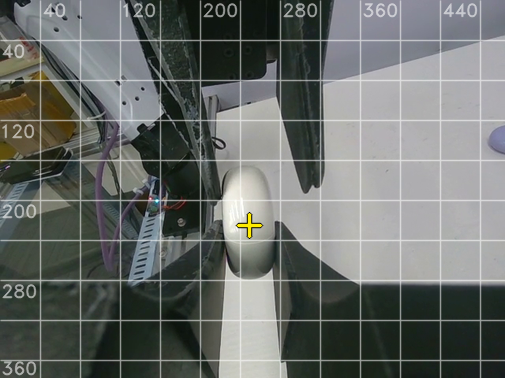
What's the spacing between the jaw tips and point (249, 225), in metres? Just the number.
0.036
